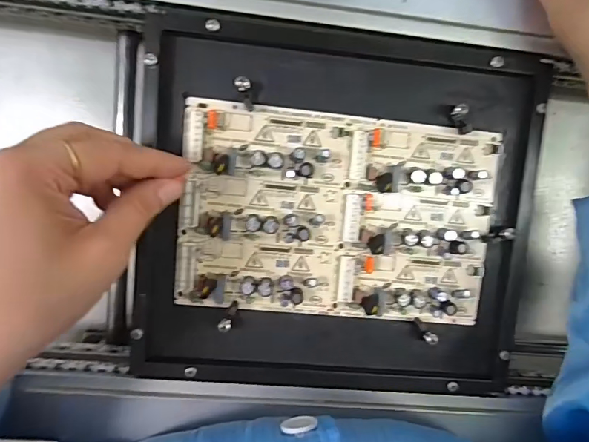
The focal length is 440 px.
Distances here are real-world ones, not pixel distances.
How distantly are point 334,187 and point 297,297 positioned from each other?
78 millimetres

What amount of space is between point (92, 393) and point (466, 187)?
11.31 inches

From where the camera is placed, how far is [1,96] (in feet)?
1.296

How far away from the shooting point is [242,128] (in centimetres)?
29.4

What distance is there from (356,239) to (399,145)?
7.0 cm

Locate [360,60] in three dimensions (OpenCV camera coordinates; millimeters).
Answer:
(44, -104, 286)

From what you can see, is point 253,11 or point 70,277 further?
point 253,11

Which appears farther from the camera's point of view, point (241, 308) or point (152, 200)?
point (241, 308)

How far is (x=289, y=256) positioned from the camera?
0.987 feet

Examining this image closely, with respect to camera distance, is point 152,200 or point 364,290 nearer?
point 152,200

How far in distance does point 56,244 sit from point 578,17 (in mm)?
297

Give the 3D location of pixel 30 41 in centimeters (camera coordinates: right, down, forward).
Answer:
(-22.2, -15.1, 39.5)

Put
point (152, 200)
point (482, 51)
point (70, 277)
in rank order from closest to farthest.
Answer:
point (70, 277)
point (152, 200)
point (482, 51)

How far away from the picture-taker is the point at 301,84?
289 mm

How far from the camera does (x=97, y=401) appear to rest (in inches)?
12.02

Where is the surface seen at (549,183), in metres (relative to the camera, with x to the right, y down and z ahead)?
(0.249, -0.037, 0.410)

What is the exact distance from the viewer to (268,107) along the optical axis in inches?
11.50

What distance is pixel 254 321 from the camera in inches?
11.90

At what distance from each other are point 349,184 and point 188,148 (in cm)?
10.8

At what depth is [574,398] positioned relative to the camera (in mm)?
246

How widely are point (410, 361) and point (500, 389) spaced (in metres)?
0.069

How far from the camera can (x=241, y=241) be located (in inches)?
11.82

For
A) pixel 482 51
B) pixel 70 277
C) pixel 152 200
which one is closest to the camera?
pixel 70 277
